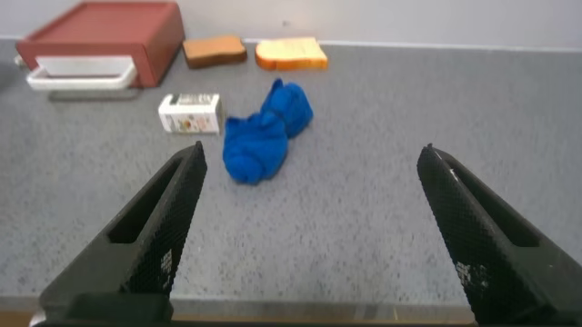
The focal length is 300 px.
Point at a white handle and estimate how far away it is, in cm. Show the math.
Pixel: (61, 74)
Endpoints: (30, 73), (136, 73)
Size in pixels = 136 - 30 = 106 px
Physical size ≈ 15.9 cm
Distance from the camera = focal length * physical size / size in pixels = 300 * 15.9 / 106 = 45.0 cm
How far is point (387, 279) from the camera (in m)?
0.274
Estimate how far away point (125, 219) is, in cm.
8.2
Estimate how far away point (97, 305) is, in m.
0.059
